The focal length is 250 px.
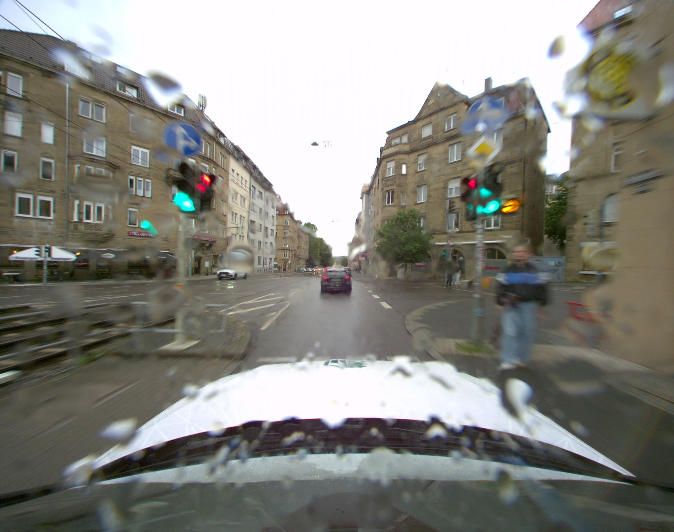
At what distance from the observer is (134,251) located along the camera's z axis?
27735mm

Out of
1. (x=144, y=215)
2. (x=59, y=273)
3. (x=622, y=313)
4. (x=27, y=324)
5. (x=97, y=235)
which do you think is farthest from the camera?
(x=144, y=215)

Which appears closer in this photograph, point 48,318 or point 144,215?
point 48,318

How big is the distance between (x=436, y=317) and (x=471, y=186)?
11.4 feet

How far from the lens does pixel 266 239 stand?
58.8 meters

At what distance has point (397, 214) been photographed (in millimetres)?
23937

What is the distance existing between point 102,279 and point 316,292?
928 inches

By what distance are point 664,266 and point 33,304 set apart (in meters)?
16.4

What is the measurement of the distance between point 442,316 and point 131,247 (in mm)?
33006

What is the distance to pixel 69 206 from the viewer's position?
78.9 ft

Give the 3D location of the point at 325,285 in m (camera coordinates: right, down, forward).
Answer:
(-0.87, 1.13, 13.74)

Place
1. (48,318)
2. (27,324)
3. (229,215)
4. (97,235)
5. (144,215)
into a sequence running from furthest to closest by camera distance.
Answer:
(229,215) → (144,215) → (97,235) → (48,318) → (27,324)

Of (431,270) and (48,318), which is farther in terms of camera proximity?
(431,270)

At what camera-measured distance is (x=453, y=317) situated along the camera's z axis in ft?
21.5

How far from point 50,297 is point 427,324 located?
52.4 feet

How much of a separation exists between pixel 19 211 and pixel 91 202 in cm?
476

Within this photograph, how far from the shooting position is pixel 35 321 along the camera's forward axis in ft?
23.9

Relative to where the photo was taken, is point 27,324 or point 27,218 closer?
point 27,324

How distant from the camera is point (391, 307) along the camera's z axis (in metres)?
8.78

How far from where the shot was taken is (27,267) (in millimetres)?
22379

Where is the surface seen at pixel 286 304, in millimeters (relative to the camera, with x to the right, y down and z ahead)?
(-2150, 1532, 9824)

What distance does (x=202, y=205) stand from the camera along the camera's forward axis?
4.56m

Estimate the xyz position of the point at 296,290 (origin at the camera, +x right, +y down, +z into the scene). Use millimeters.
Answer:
(-2908, 1610, 16026)
